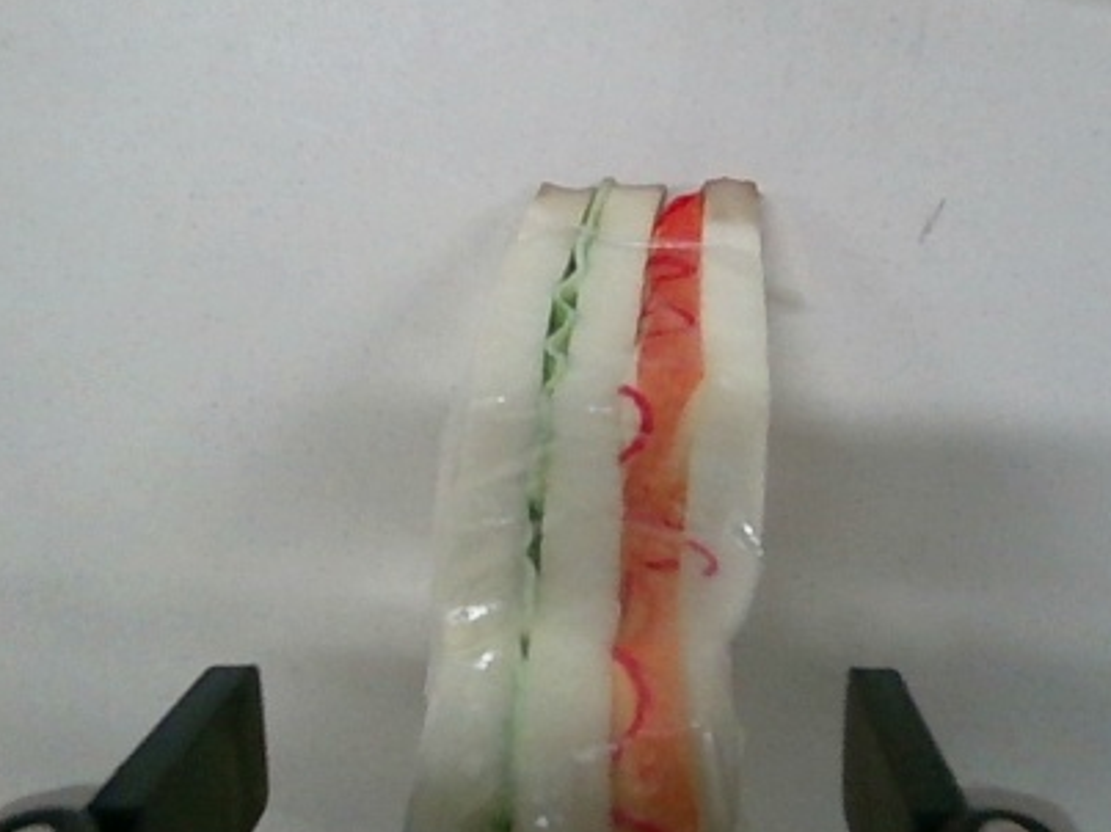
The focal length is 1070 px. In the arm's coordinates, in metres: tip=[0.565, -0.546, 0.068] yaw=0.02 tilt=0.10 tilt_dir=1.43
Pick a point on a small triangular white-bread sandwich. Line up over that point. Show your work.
Small triangular white-bread sandwich: at (605, 612)
Spot straight below the gripper: (562, 692)
Gap right in the image: about 0.007 m
Gap up in the image: about 0.016 m
Image right, in the arm's axes = (cos(yaw), sin(yaw)) = (cos(0.02), sin(0.02)) = (1.000, 0.020)
Image up, in the arm's axes = (-sin(yaw), cos(yaw)) = (-0.020, 1.000)
Move = gap right * image right + gap up * image up = 0.007 * (1.000, 0.020) + 0.016 * (-0.020, 1.000) = (0.007, 0.016) m
New position = tip + move = (0.565, -0.546) + (0.007, 0.016) = (0.572, -0.530) m
Distance to move = sqrt(0.007^2 + 0.016^2) = 0.017 m
Lined up before moving (within 0.02 m)? 0.017 < 0.02, so yes
